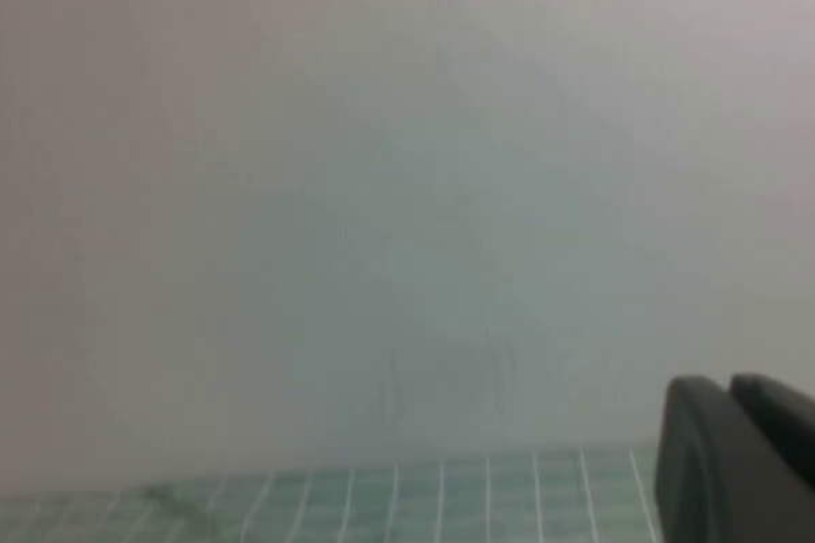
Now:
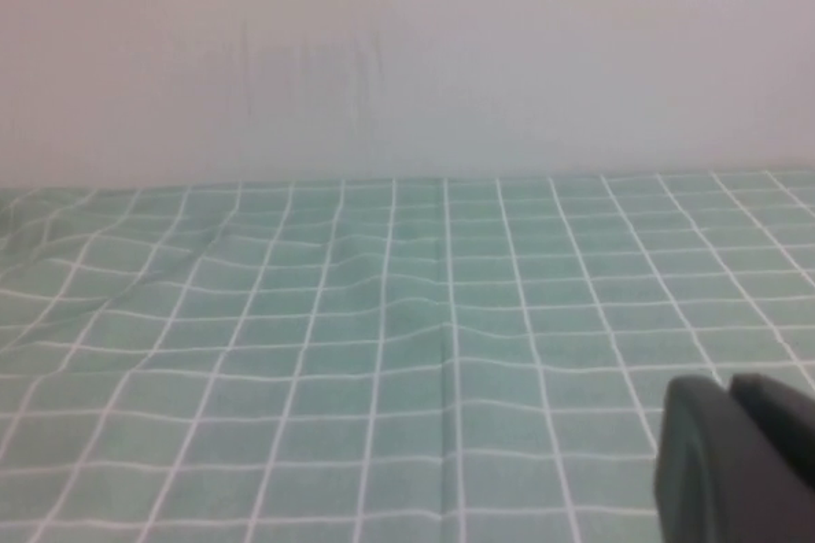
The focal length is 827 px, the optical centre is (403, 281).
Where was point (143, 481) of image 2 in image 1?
out of view
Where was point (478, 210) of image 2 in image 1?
[617, 497]
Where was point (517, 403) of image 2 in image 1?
out of view
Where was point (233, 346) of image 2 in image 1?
out of view
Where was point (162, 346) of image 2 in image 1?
out of view
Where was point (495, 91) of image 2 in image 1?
[620, 375]
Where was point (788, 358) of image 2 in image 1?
out of view
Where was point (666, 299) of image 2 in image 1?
out of view
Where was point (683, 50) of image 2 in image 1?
[794, 332]
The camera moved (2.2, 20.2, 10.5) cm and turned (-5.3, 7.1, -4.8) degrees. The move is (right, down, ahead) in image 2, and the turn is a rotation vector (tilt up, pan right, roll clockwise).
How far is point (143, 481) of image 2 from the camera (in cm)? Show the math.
Match in image 1: out of view, so can't triangulate
Depth ≈ 40.5 cm
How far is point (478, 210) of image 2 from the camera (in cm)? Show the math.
Match in image 1: (617, 497)
Lens distortion: small
Corrected for the turn = (617, 497) rotated by (5.3, -7.1, 4.8) degrees = (493, 425)
Disparity in y = 425 - 210 = 215 px
Pixels from centre = 425 - 281 = 144 px
Depth = (focal length · move down - pixels from centre · move ahead) / disparity = (827 · 20.2 - 144 · 10.5) / 215 = (16705.4 - 1512) / 215 = 15193.4 / 215 = 70.7 cm
